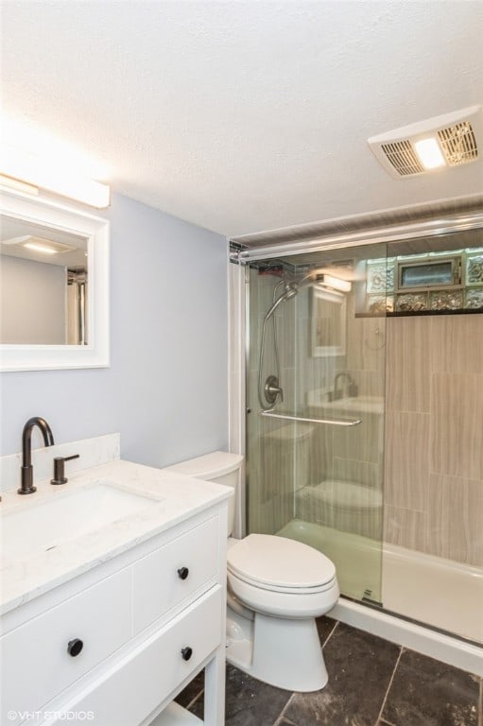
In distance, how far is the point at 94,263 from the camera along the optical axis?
155 cm

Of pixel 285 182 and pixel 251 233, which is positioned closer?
pixel 285 182

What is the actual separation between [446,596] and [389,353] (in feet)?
4.49

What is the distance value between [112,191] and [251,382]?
134 cm

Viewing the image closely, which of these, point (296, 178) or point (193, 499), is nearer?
point (193, 499)

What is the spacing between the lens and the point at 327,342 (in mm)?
2355

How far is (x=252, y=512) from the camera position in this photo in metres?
2.50

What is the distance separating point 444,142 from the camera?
1.21 meters

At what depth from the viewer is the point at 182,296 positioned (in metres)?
1.99

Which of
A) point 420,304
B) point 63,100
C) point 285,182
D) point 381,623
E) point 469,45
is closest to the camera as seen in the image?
point 469,45

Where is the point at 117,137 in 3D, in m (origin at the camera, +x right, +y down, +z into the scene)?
(-0.39, -0.70, 1.23)

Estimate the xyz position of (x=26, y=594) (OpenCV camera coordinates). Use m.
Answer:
(-0.41, 0.44, 0.75)

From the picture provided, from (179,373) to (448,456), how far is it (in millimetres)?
1655

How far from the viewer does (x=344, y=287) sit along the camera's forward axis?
225cm

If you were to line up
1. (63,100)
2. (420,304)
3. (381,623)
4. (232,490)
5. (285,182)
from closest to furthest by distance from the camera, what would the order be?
1. (63,100)
2. (232,490)
3. (285,182)
4. (381,623)
5. (420,304)

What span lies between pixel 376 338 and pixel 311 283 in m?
0.51

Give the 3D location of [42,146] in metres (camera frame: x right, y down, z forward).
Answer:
(-0.66, -0.71, 1.30)

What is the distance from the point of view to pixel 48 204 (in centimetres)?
139

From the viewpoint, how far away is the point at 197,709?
1490mm

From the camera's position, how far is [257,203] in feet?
5.85

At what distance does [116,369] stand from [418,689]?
1.77 m

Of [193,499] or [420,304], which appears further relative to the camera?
[420,304]

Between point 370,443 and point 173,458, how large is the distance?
3.69 ft
